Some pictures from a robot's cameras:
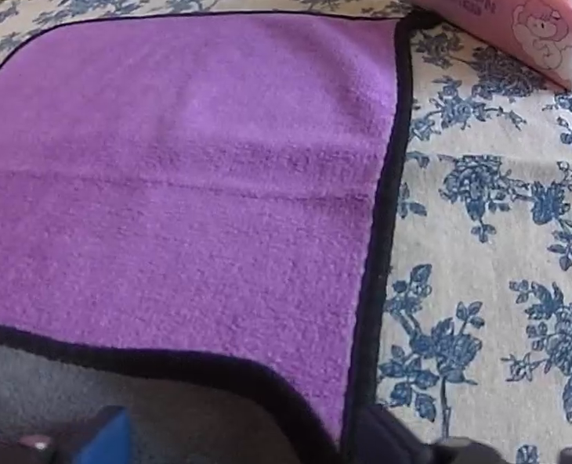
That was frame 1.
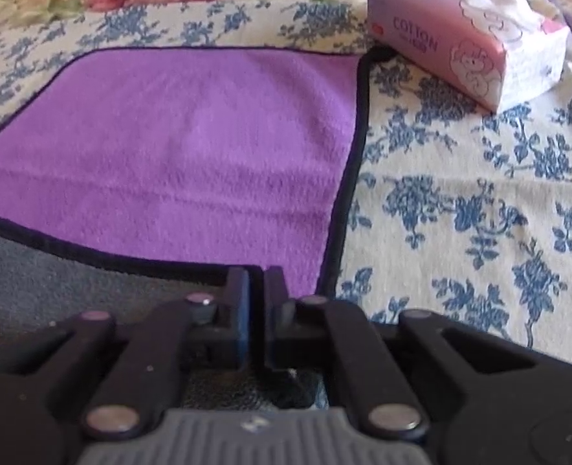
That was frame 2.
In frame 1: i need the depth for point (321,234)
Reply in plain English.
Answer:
Maybe 228 mm.
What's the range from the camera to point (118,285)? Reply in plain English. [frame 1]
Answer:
216 mm, roughly.
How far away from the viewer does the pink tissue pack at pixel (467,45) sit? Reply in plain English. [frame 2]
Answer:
Estimated at 303 mm.
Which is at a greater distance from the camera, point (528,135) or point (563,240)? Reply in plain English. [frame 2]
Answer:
The more distant is point (528,135).
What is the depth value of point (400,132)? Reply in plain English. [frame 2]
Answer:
Point (400,132) sits about 313 mm away.
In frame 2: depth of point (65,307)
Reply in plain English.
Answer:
I'd estimate 181 mm.
